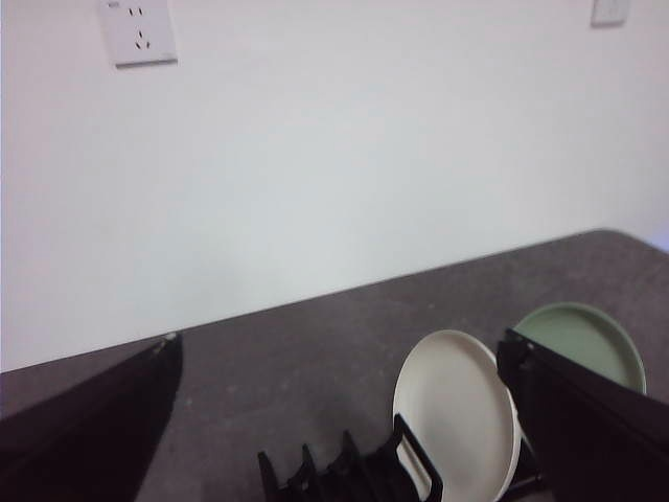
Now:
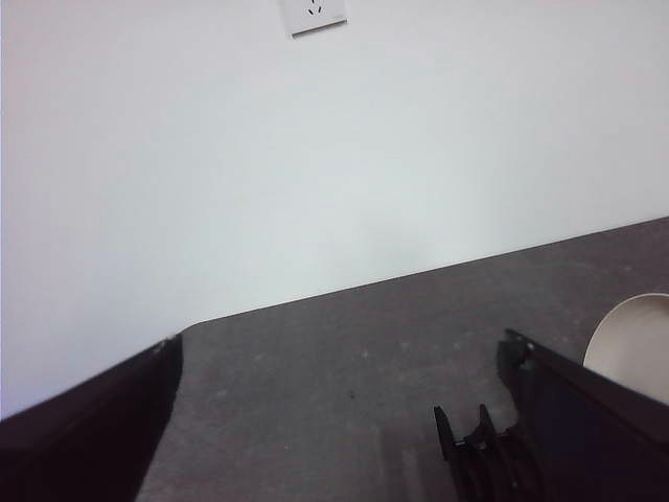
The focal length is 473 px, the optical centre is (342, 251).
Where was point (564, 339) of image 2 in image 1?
[380, 372]
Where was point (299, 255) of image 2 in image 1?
[116, 297]
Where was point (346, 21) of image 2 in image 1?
[175, 61]
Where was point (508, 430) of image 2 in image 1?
[329, 467]
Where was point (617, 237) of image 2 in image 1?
[423, 279]
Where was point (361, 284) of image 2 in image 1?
[188, 327]
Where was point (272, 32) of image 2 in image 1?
[91, 59]
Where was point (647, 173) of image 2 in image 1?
[445, 224]
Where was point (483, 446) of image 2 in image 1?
[305, 486]
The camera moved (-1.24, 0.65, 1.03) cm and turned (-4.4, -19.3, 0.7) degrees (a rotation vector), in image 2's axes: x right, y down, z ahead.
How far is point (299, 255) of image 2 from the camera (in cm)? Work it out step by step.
In image 1: (116, 297)
Lens distortion: small
Corrected for the turn = (116, 297) rotated by (4.4, 19.3, -0.7) degrees = (291, 259)
Disparity in x = 291 - 299 = -8 px, too small to triangulate
Depth ≈ 89.5 cm
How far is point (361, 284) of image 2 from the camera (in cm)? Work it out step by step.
In image 1: (188, 327)
Lens distortion: small
Corrected for the turn = (188, 327) rotated by (4.4, 19.3, -0.7) degrees = (354, 288)
Disparity in x = 354 - 361 = -7 px, too small to triangulate
Depth ≈ 93.3 cm
